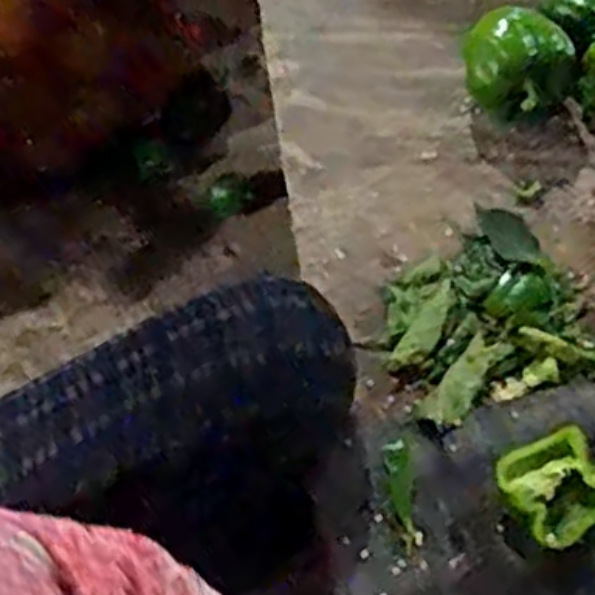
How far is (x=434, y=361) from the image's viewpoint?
56.0cm

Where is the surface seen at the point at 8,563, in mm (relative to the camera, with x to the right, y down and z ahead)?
(-80, 73, 262)

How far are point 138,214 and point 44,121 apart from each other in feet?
0.462

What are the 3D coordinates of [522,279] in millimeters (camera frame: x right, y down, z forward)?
(149, -12, 589)

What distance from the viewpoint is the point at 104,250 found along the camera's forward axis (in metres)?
1.009

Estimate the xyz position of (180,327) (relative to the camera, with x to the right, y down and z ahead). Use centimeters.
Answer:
(-5.9, 1.5, 46.5)

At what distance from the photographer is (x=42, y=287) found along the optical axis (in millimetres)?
993

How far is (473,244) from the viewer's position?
608 millimetres

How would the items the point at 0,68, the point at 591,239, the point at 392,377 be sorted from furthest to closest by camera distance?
1. the point at 0,68
2. the point at 591,239
3. the point at 392,377

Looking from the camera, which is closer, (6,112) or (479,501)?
(479,501)

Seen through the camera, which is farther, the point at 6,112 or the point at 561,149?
the point at 6,112

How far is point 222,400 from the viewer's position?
0.449 metres

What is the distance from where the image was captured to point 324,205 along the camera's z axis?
2.065 ft

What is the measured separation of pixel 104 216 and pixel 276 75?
0.378 meters

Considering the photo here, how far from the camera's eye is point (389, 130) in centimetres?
66.7

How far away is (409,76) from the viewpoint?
2.293 ft

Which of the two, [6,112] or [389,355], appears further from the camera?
[6,112]

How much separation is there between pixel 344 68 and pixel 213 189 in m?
0.368

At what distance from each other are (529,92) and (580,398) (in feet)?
0.741

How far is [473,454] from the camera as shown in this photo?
1.712 ft

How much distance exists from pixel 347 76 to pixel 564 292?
24.5cm

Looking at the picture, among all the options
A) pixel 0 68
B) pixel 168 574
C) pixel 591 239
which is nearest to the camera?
pixel 168 574

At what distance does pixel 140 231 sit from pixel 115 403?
1.909 feet
